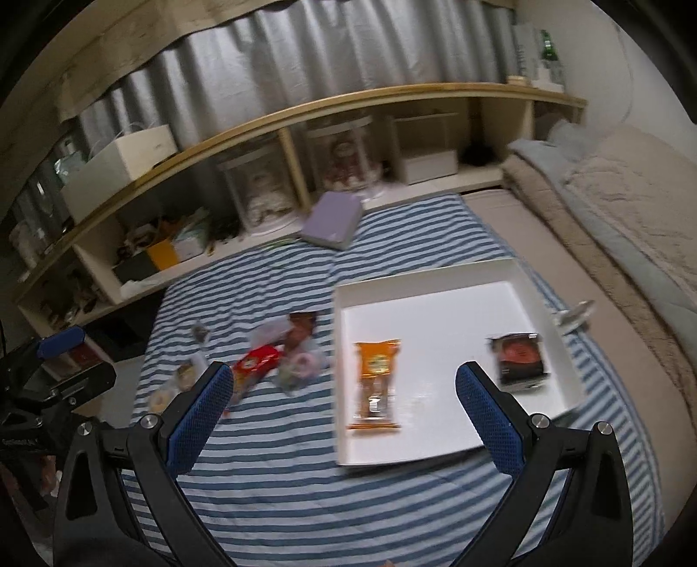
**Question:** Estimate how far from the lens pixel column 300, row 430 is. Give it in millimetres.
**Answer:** Approximately 316 mm

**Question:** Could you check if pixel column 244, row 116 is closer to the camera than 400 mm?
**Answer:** No

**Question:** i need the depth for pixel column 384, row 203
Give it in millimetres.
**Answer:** Approximately 639 mm

